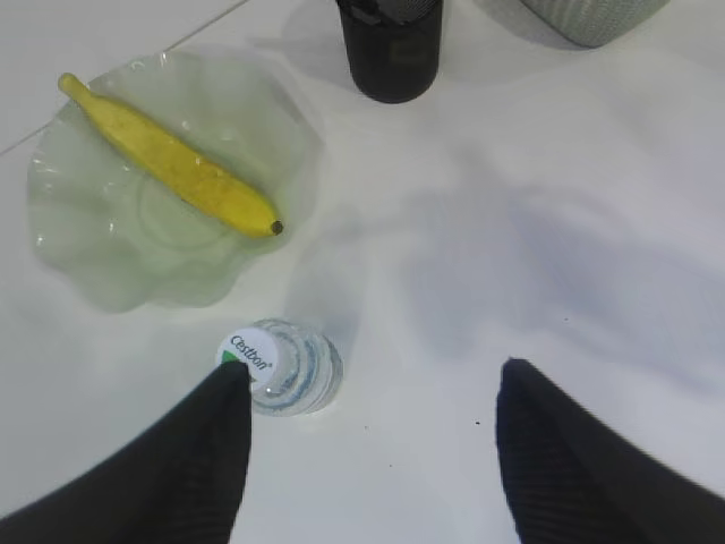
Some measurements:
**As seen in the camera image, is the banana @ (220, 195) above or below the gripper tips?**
In the camera image, the banana @ (220, 195) is above the gripper tips.

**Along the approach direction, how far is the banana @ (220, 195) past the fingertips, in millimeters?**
312 mm more.

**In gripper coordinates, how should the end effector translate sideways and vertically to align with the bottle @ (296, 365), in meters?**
It's 0.038 m to the left and 0.086 m down.

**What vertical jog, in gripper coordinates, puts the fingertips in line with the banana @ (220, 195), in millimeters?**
The up/down offset of the banana @ (220, 195) from the tool axis, in the end effector's frame, is 38 mm down.

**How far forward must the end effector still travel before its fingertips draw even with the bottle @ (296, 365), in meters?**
Around 0.151 m forward.

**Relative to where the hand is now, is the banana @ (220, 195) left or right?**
For the banana @ (220, 195), it's left.

